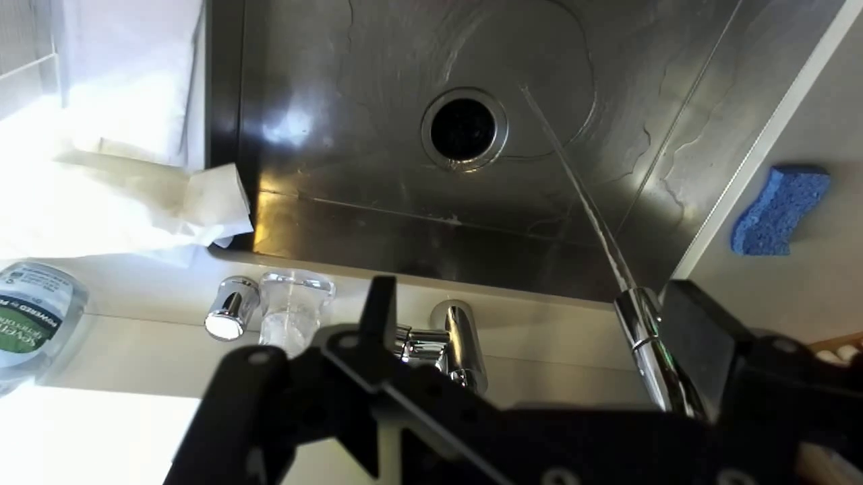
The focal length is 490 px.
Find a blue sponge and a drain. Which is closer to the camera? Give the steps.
Blue sponge: pixel (782, 210), depth ~ 54.8 cm
Drain: pixel (462, 130), depth ~ 66.1 cm
Compare the depths: 54.8 < 66.1
Answer: blue sponge
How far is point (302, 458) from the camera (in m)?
0.499
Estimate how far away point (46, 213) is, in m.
0.430
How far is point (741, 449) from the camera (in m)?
0.075
